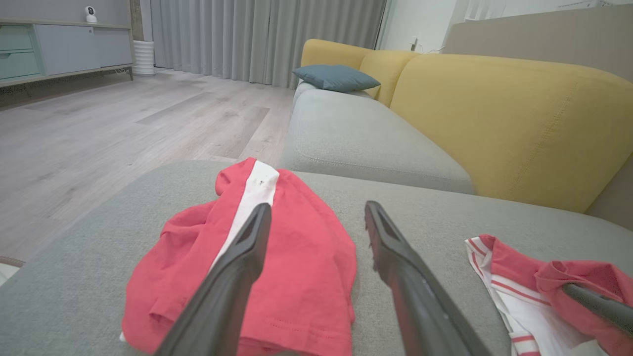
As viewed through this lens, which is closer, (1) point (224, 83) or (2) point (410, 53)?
(2) point (410, 53)

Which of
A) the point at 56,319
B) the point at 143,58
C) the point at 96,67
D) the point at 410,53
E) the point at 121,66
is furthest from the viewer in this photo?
the point at 143,58

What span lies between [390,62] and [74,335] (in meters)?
1.944

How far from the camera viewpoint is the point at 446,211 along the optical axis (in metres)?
0.403

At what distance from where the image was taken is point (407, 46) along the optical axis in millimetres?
2227

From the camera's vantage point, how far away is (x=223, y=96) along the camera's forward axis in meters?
2.463

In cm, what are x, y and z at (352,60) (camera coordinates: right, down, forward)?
(39.0, -139.6, 259.6)

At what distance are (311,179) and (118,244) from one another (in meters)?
0.294

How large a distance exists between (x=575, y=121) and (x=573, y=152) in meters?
0.081

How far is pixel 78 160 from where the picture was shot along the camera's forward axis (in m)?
1.030

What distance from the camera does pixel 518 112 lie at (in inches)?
24.74

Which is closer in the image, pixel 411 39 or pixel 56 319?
pixel 56 319

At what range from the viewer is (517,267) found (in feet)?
0.829

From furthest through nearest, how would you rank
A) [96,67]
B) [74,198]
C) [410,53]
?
1. [96,67]
2. [410,53]
3. [74,198]

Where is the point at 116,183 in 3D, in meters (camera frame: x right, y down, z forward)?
(-0.798, -0.021, 0.940)

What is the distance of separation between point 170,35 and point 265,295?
4199 mm

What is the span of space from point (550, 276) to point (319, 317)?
223 mm

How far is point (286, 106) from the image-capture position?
2.543 meters

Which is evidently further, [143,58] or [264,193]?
[143,58]

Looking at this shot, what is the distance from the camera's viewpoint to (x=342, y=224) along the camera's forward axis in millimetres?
324

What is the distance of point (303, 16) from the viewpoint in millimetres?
3149

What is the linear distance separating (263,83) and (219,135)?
2358mm

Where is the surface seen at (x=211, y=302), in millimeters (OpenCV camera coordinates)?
(-27, 29, 61)
